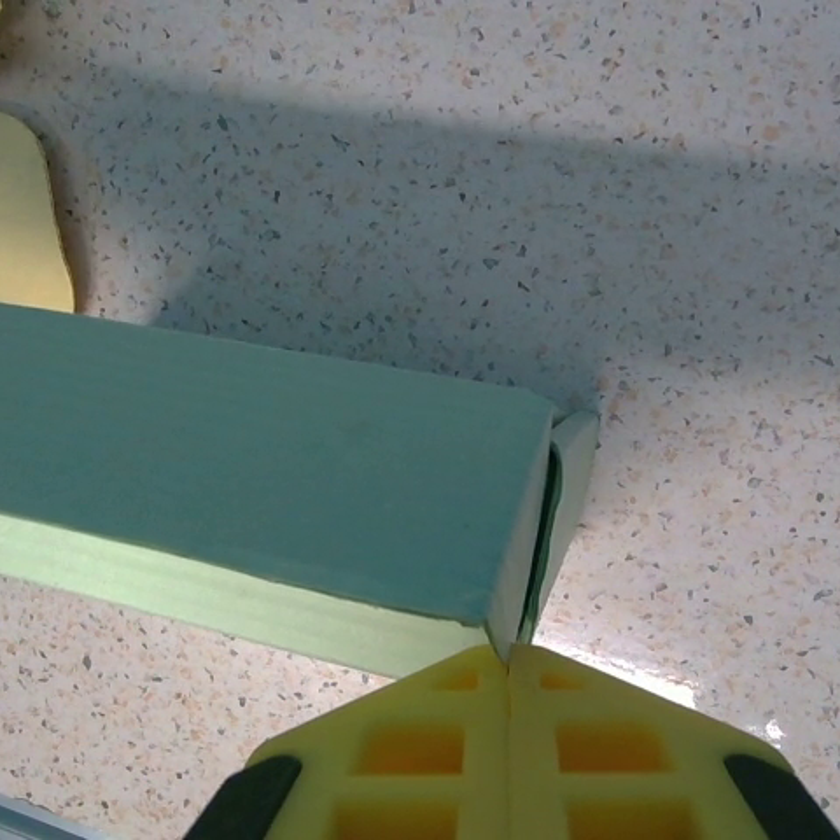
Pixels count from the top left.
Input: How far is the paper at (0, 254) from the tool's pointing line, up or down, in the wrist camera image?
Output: Up by 0.9in.
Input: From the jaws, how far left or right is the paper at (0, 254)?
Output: Left by 6.7in.
